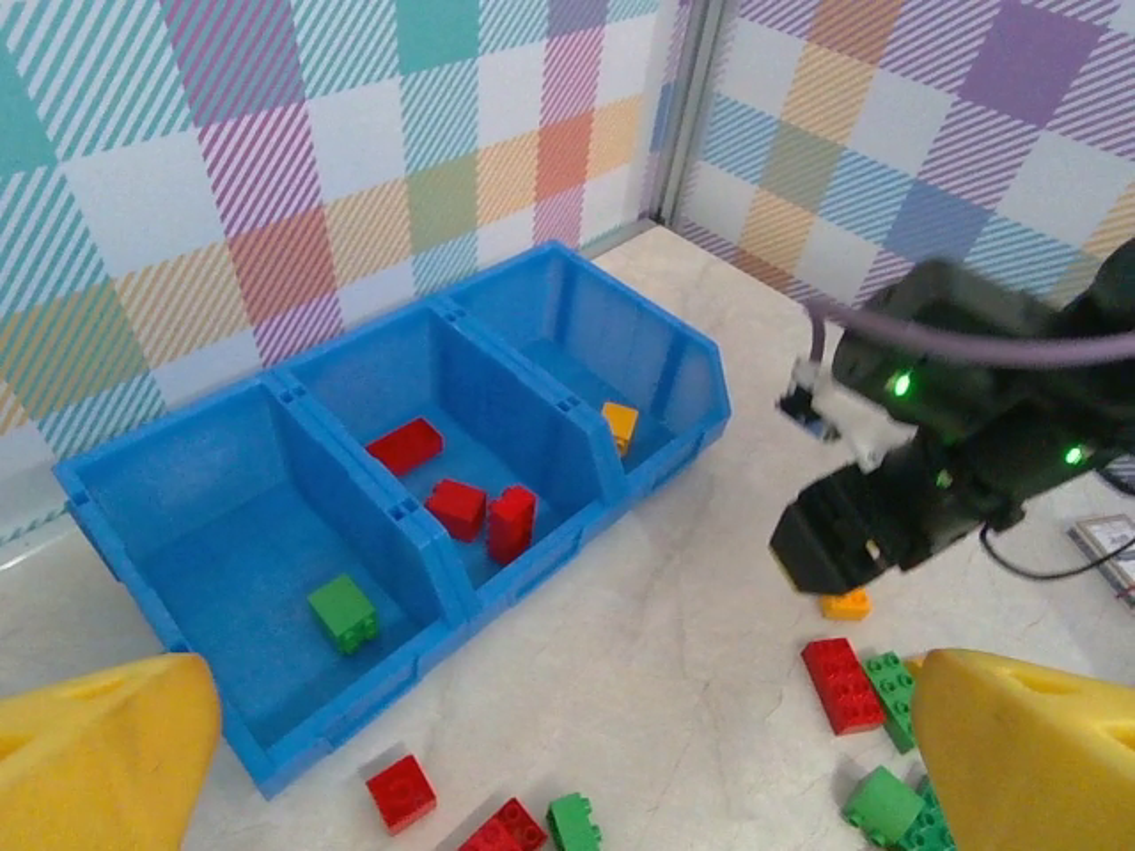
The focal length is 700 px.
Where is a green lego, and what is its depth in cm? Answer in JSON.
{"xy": [348, 619], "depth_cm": 47.7}
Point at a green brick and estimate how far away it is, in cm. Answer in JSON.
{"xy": [889, 674], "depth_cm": 50.6}
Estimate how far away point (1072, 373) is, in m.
0.28
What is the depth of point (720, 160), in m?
0.91
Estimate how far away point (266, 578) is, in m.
0.53
